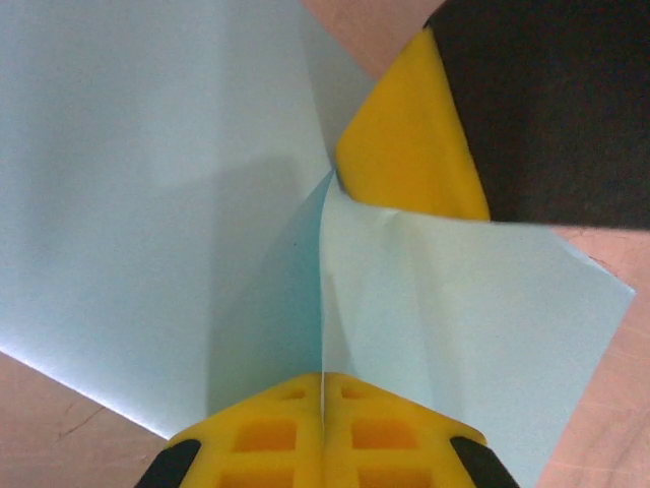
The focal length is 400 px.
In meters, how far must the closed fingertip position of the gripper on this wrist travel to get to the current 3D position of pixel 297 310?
0.021

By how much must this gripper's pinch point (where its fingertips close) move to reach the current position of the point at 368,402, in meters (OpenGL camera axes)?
(0.009, 0.005, 0.017)

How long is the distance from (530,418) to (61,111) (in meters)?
0.151

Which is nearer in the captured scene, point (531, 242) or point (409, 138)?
point (409, 138)

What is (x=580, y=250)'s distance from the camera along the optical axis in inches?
5.59

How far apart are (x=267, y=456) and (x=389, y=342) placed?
52 mm

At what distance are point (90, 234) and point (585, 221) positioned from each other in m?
0.088

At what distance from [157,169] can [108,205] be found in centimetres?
1.2

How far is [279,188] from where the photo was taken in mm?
95

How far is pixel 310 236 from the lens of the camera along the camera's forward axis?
0.098 meters

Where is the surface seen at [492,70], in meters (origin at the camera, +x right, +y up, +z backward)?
(0.027, 0.028, -0.062)

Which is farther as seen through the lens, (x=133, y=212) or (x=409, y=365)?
(x=409, y=365)

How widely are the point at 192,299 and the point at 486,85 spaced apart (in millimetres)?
69

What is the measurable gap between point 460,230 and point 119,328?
93 mm

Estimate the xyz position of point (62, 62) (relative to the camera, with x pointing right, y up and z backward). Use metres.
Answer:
(-0.051, 0.036, -0.078)

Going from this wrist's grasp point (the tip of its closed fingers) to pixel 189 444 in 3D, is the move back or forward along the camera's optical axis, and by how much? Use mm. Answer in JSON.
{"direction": "back", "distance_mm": 30}

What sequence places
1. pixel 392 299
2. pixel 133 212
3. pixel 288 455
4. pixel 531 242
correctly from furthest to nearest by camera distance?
pixel 531 242 > pixel 392 299 > pixel 133 212 > pixel 288 455

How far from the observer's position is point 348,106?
0.345ft

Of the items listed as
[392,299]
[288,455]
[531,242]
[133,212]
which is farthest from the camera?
[531,242]

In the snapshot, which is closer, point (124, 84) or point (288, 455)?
point (288, 455)

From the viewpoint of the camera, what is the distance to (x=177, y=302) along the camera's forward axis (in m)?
0.084

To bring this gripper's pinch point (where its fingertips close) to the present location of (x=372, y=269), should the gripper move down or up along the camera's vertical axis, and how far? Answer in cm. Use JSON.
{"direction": "up", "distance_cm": 2.9}

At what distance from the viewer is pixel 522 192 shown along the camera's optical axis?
6.5 centimetres

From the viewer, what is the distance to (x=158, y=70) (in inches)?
3.37

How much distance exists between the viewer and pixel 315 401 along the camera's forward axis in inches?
3.01

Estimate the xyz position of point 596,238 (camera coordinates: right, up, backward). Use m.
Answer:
(0.103, 0.003, -0.146)

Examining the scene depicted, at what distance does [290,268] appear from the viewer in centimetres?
9.5
